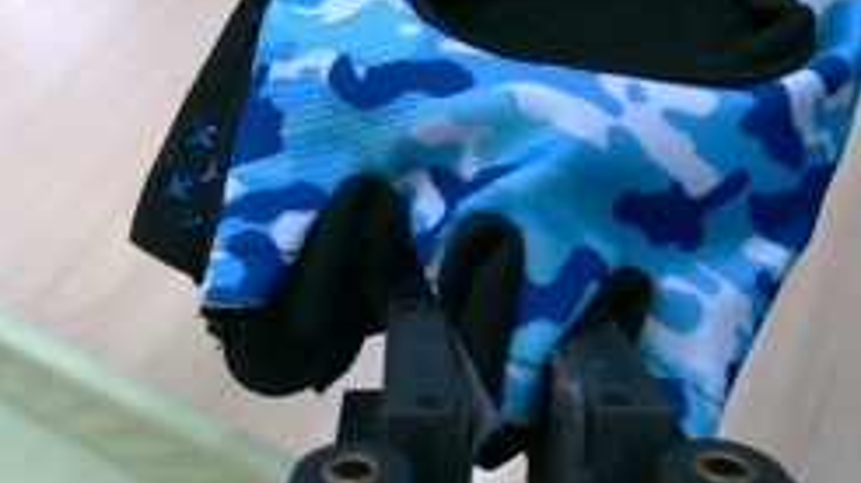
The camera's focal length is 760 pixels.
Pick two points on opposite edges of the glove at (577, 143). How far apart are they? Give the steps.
Real size ≈ 9.0 cm
Opposite edges: (175, 120), (839, 159)
Size in the image = √((839 - 175)² + (159 - 120)²) = 665 px
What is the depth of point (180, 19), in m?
0.36
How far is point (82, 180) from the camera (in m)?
0.31
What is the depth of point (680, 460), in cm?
6.4
